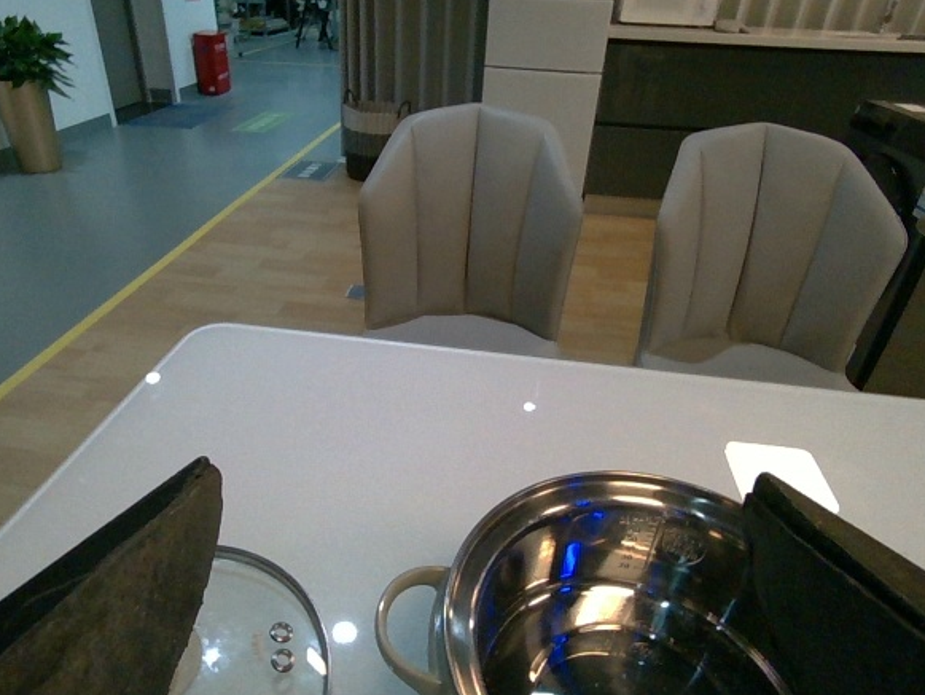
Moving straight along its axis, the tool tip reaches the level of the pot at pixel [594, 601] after 20.2 centimeters.
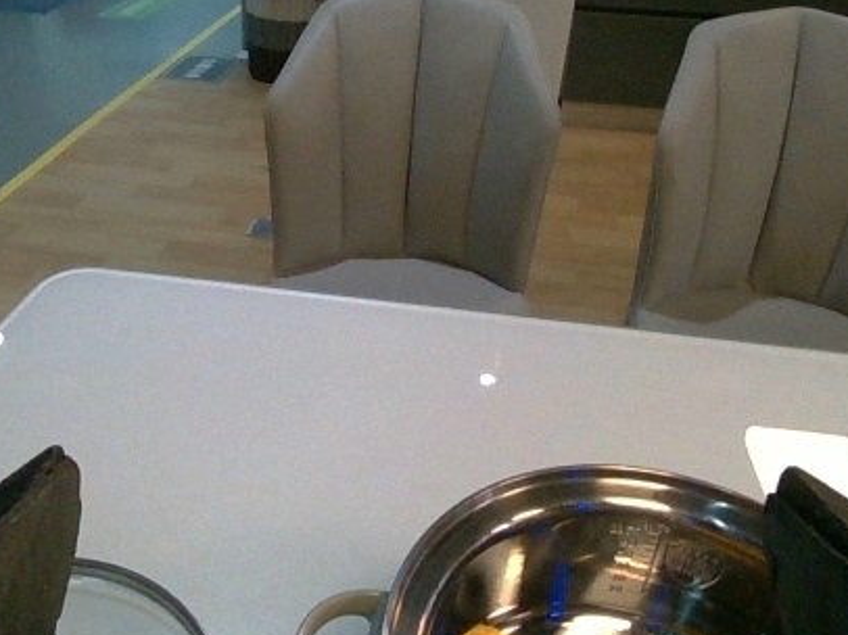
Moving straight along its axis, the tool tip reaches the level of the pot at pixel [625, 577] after 21.0 centimeters.
